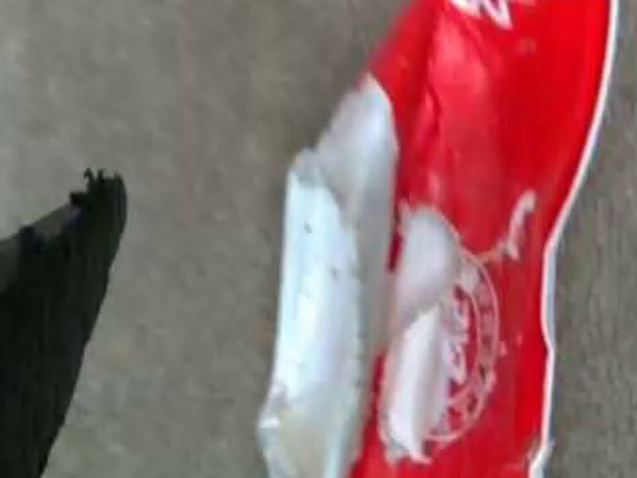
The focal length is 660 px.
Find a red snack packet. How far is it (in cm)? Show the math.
Position in the image: (405, 419)
Edges: (282, 278), (552, 318)
Apparent span = √((552 - 282)² + (318 - 278)²) = 273 px
Real span ≈ 7.7 cm
Distance = focal length · real span / apparent span = 660 · 7.7 / 273 = 18.6 cm
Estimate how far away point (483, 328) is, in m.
0.177
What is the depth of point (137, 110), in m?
0.214
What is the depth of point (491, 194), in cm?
17.6
